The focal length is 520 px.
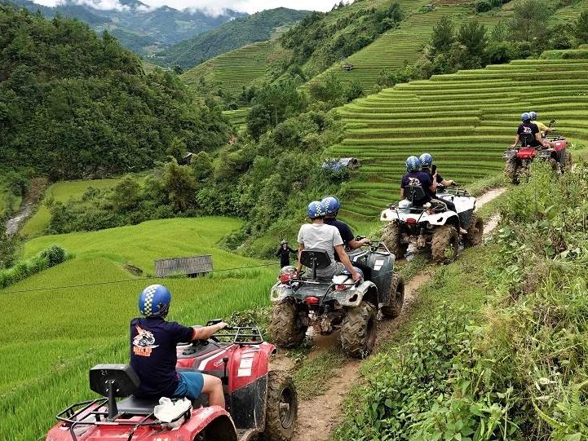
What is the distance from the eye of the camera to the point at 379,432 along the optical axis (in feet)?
14.2

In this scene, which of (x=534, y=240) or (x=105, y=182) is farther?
(x=105, y=182)

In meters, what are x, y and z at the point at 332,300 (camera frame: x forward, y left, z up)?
(6.24, -0.46, -0.96)

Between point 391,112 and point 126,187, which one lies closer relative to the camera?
point 391,112

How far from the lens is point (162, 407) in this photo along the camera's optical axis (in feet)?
11.2

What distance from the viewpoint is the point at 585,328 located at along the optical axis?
373 cm

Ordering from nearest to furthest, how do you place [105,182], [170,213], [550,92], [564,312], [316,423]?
[564,312], [316,423], [550,92], [170,213], [105,182]

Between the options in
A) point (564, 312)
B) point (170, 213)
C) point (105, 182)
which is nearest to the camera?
point (564, 312)

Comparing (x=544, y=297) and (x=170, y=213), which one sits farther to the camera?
(x=170, y=213)

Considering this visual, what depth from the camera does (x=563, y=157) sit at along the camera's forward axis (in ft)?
46.1

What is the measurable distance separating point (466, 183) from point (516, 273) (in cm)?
2048

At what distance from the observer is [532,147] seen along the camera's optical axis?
13.8 m

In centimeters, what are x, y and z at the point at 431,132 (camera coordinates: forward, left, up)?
(3050, -813, 520)

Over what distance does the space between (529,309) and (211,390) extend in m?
2.54

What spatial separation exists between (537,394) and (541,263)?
181cm

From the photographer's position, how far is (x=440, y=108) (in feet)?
109

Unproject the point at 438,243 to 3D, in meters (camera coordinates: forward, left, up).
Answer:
(9.37, -2.62, -0.41)

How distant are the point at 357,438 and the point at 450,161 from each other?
80.7 feet

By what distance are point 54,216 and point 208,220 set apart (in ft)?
47.7

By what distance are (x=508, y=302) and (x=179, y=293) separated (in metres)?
11.9

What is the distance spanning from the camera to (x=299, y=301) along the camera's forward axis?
639 cm

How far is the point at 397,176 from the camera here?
28.6m

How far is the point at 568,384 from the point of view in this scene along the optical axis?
3.35m
